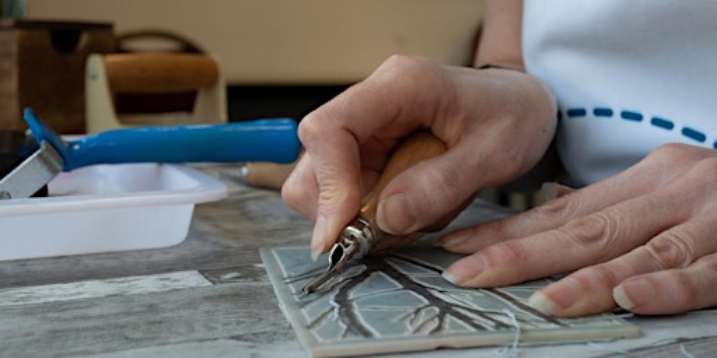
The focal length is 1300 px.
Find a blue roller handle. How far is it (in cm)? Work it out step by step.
Location: (177, 143)
Opposite edges: (37, 140), (300, 143)
Size in the image = √((300 - 37)² + (143 - 140)²) = 263 px
True size ≈ 14.0 cm
Distance from the camera = focal length · true size / size in the image = 1300 · 14.0 / 263 = 69.2 cm
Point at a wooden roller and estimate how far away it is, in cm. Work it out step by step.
Location: (160, 72)
Opposite edges: (105, 70), (219, 73)
Size in the image = √((219 - 105)² + (73 - 70)²) = 114 px
True size ≈ 10.2 cm
Distance from the camera = focal length · true size / size in the image = 1300 · 10.2 / 114 = 116.3 cm
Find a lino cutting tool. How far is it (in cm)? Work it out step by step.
Location: (366, 217)
Opposite edges: (310, 292), (430, 133)
Size in the image = √((430 - 310)² + (292 - 133)²) = 199 px
True size ≈ 9.0 cm
Distance from the camera = focal length · true size / size in the image = 1300 · 9.0 / 199 = 58.8 cm
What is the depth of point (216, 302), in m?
0.534
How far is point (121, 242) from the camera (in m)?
0.613
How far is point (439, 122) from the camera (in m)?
0.632
